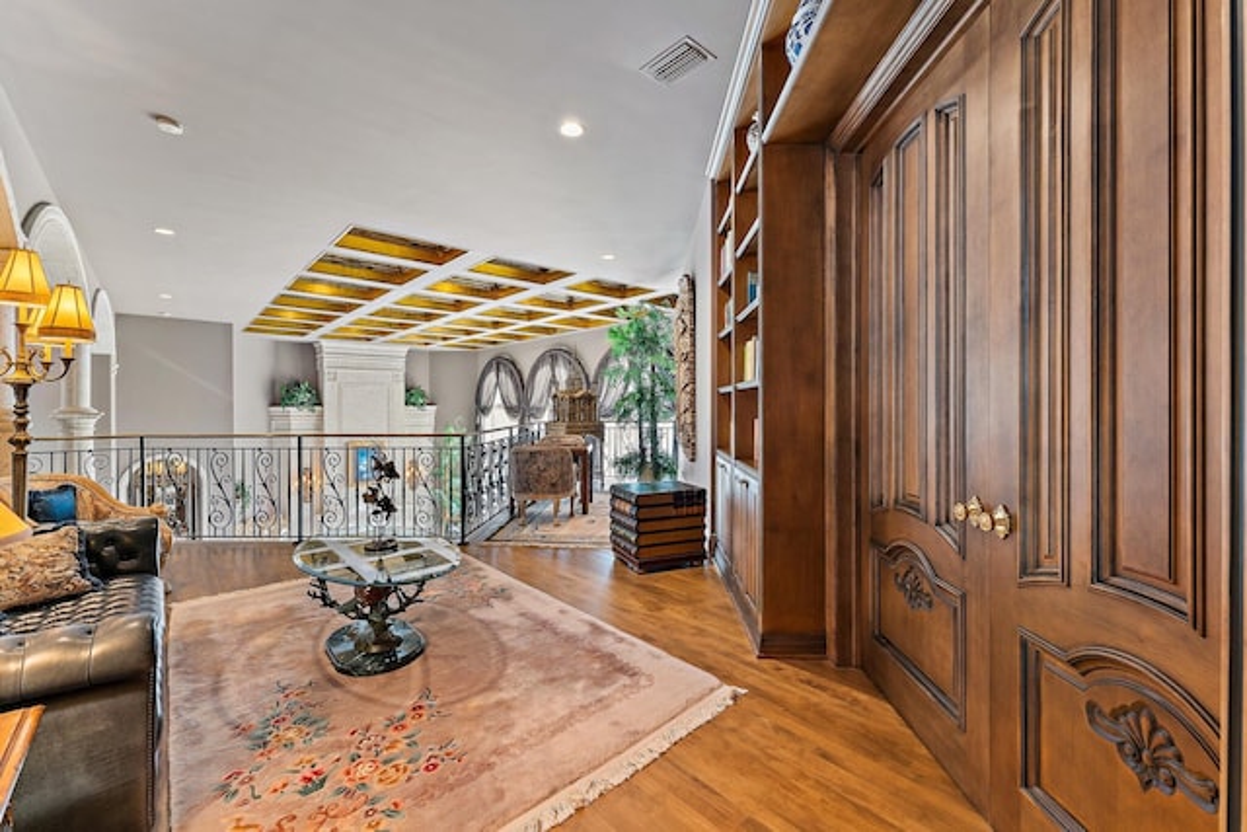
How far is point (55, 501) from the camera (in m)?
2.924
